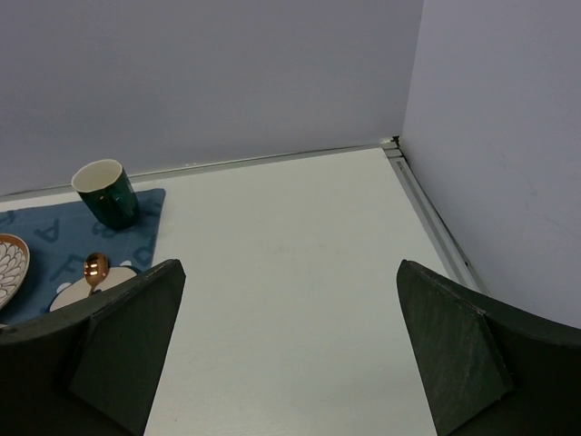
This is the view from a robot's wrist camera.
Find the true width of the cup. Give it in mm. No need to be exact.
about 78 mm

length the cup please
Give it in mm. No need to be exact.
about 127 mm

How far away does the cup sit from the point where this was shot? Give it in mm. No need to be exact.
about 576 mm

